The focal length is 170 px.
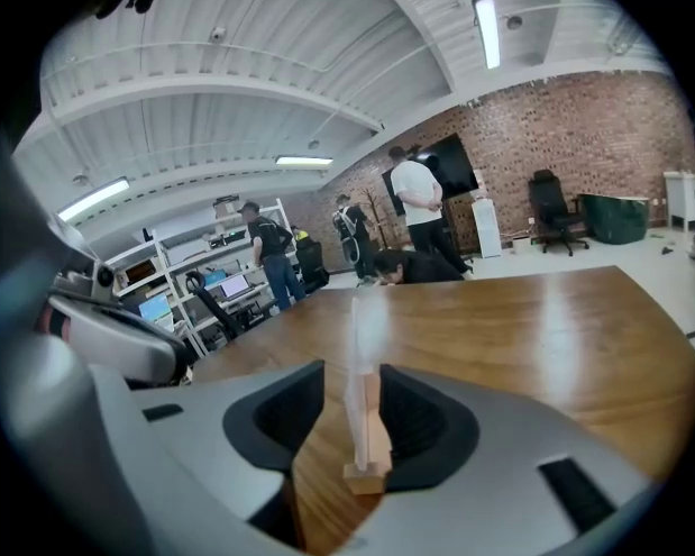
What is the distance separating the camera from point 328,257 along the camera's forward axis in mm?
4972

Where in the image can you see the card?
(360,371)

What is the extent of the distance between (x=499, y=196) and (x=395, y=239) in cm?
200.8

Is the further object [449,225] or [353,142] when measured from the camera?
[353,142]

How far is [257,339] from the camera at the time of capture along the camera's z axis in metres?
0.495

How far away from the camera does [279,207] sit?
2674 mm

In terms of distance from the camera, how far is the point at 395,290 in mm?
486

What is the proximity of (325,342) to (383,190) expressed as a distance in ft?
11.246

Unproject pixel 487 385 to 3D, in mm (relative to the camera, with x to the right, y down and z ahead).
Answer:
(150, 117, 133)

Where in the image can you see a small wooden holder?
[367,474]

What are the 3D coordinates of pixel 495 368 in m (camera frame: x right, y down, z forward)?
(0.170, 0.106, 0.145)

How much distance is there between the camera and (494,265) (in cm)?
179.8

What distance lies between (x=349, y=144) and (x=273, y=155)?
5.396 ft

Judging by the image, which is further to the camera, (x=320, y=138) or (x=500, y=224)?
(x=320, y=138)

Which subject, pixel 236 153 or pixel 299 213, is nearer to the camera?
pixel 236 153

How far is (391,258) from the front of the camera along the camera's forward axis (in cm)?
104.3

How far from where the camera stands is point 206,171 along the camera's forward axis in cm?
194.0

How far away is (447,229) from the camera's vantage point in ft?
6.602

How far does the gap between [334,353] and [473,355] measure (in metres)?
0.231
